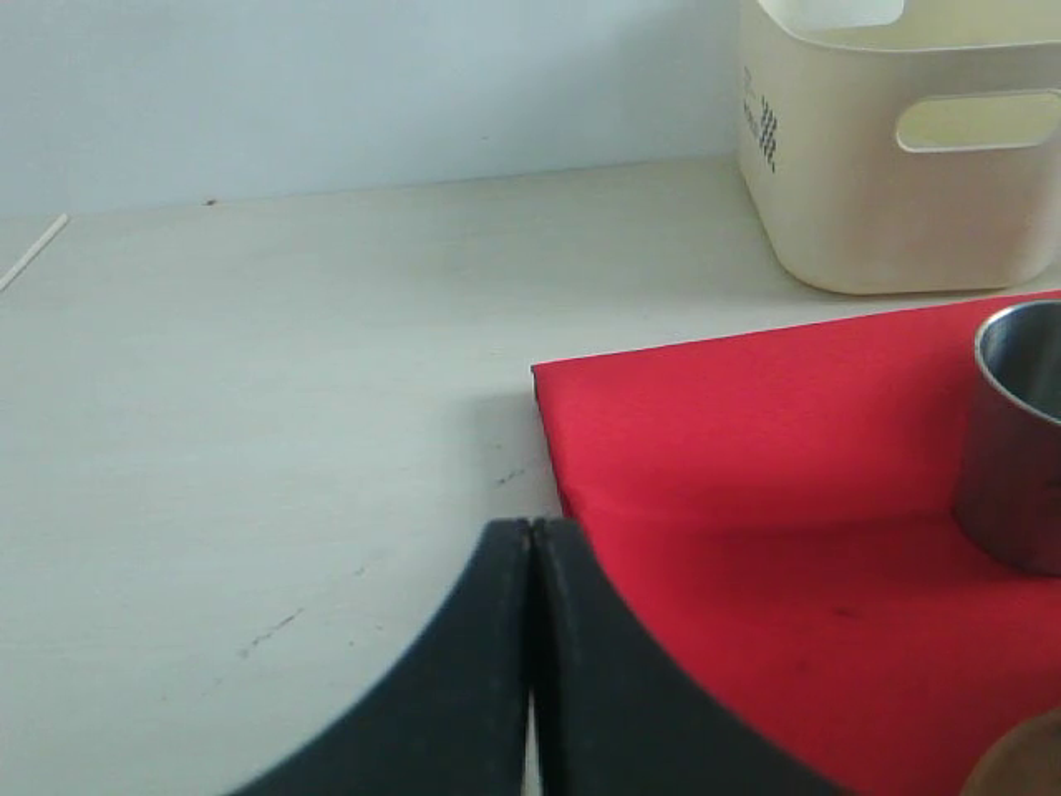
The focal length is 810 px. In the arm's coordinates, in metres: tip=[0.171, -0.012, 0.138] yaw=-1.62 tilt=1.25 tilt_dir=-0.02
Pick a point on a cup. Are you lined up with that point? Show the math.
Cup: pixel (1015, 431)
Where the gripper would land if lowered vertically: below the picture
Offset right in the picture: about 0.157 m
Offset up in the picture: about 0.131 m
Picture right, in the arm's axes = (cos(yaw), sin(yaw)) = (cos(-1.62), sin(-1.62)) = (-0.049, -0.999)
Picture up, in the arm's axes = (-sin(yaw), cos(yaw)) = (0.999, -0.049)
Move = offset right * picture right + offset up * picture up = 0.157 * (-0.049, -0.999) + 0.131 * (0.999, -0.049) = (0.123, -0.163) m
New position = tip + move = (0.171, -0.012) + (0.123, -0.163) = (0.294, -0.175) m
Length of the move = sqrt(0.123^2 + (-0.163)^2) = 0.204 m
Lined up (within 0.02 m)? 0.204 >= 0.02, so no
